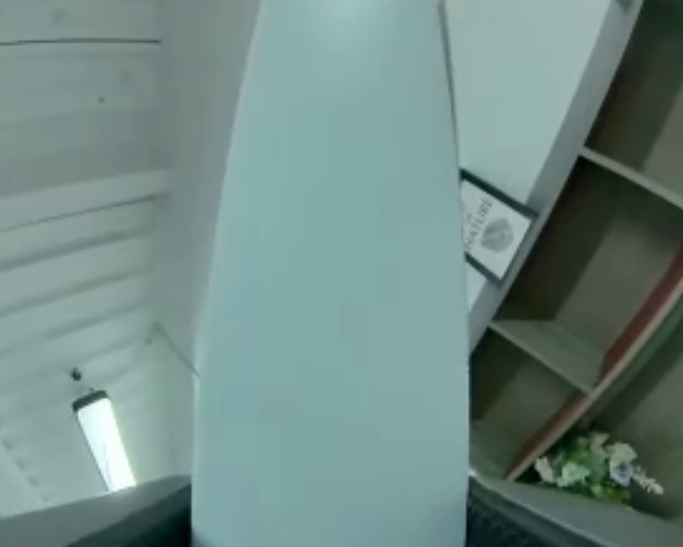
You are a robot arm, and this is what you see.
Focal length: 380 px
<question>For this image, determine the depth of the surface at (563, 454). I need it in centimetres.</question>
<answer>60.6 centimetres</answer>
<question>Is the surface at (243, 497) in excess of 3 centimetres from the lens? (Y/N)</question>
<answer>Y</answer>
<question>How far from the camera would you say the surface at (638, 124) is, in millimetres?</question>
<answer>498 millimetres</answer>
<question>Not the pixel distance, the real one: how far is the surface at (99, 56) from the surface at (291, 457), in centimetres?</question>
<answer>176.6 centimetres</answer>
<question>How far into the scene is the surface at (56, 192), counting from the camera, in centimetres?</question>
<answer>123.0 centimetres</answer>
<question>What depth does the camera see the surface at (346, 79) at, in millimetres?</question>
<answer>102 millimetres</answer>
